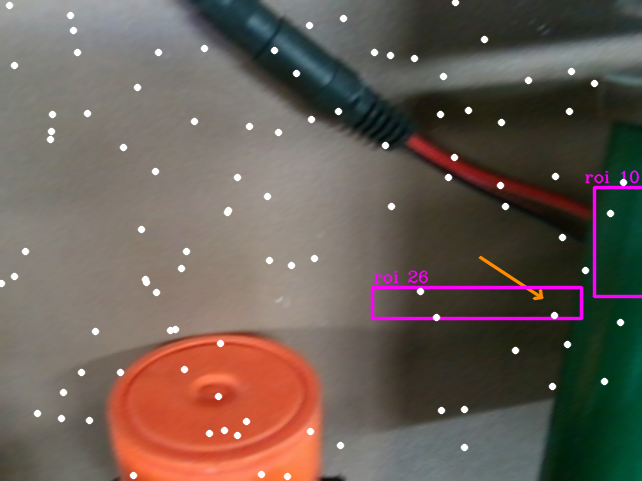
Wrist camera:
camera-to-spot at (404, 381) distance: 17 cm
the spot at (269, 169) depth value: 13 cm
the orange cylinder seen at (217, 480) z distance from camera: 11 cm
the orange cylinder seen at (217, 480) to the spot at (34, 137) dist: 8 cm
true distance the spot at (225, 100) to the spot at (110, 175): 3 cm
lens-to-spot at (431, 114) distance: 14 cm
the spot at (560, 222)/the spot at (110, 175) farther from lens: The spot at (560, 222)
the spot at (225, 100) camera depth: 12 cm
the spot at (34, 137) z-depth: 12 cm
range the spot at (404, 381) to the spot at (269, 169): 7 cm
